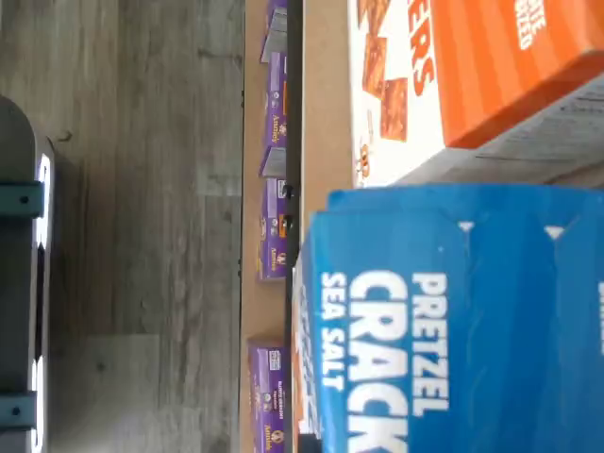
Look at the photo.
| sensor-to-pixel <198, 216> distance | 1.041 m |
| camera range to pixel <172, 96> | 1.060 m |
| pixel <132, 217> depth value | 1.019 m |
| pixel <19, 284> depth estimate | 0.666 m |
